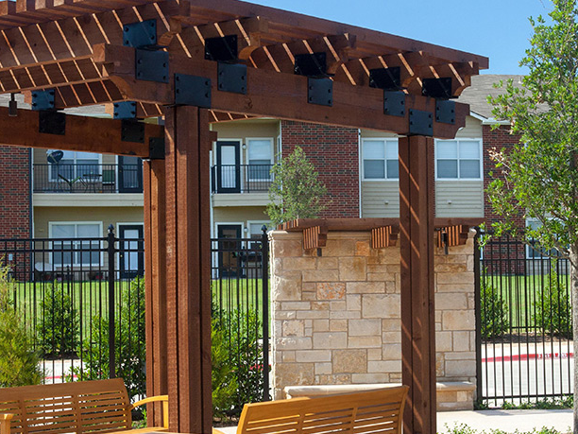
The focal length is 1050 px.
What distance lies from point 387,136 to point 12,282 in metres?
23.1

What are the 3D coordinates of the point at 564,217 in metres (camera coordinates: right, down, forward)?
(2.57, 0.01, 9.73)

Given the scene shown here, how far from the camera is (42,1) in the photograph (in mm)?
6477

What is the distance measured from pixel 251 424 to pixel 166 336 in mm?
801

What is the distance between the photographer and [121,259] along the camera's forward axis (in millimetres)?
14581

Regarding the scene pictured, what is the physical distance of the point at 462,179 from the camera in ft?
122

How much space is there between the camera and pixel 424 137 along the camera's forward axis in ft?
27.6

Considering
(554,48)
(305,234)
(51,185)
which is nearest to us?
(554,48)

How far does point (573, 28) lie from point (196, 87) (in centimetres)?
451

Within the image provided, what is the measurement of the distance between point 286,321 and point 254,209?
25.4m

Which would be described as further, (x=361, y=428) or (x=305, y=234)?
(x=305, y=234)

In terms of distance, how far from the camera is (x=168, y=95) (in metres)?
6.60

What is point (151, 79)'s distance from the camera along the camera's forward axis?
6.51 meters

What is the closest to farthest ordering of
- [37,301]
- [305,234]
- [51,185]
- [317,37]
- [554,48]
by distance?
[317,37], [554,48], [305,234], [37,301], [51,185]

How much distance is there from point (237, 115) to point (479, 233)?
6458 millimetres

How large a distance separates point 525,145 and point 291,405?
13.2 feet

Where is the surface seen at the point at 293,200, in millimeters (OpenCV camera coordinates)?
(143, -508, 33693)

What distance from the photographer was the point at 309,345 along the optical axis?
43.0ft

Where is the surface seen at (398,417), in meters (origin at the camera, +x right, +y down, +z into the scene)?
(0.82, 1.51, 7.84)

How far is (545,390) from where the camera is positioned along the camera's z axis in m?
16.7

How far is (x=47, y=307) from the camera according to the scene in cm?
2131

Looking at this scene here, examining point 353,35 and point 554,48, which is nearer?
point 353,35

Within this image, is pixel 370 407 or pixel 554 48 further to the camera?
pixel 554 48
